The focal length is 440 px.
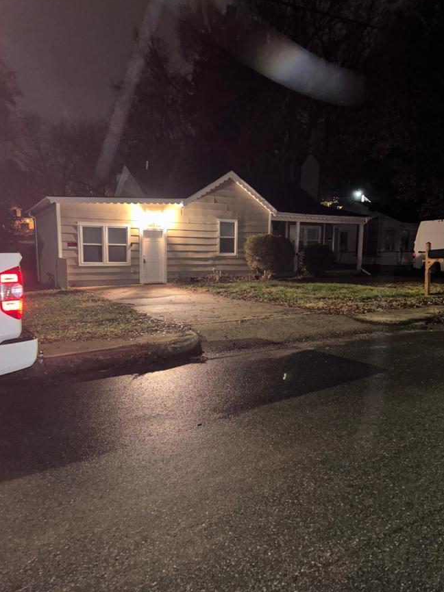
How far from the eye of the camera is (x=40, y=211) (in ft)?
56.0

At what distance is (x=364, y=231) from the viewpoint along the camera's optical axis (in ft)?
99.5

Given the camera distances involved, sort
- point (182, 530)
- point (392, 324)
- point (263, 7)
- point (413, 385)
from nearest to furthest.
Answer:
point (182, 530) < point (413, 385) < point (392, 324) < point (263, 7)

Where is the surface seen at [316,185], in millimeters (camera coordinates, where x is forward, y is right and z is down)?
(35356, 7545, -8831)

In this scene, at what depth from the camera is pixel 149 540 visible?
8.05ft

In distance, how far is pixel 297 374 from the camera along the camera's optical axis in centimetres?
562

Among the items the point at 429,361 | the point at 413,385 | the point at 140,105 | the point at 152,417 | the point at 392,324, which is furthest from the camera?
the point at 140,105

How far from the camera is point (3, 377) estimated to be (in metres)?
5.19

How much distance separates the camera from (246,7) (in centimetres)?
2998

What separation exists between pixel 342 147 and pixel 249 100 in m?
7.91

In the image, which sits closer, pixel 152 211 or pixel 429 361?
pixel 429 361

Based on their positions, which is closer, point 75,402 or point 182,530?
point 182,530

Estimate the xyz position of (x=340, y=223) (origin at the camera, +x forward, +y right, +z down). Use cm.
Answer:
(2007, 538, -330)

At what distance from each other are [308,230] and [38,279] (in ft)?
41.6

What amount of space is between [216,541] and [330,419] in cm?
201

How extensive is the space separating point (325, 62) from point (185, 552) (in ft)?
115

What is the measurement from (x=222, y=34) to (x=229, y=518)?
3457cm

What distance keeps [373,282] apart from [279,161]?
21.1m

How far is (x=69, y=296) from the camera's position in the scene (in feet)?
40.6

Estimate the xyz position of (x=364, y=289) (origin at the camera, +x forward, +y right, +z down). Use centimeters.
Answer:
(1382, 446, -21)

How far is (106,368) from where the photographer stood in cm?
591

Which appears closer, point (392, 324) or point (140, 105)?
point (392, 324)

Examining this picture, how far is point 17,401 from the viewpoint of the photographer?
4.66 m
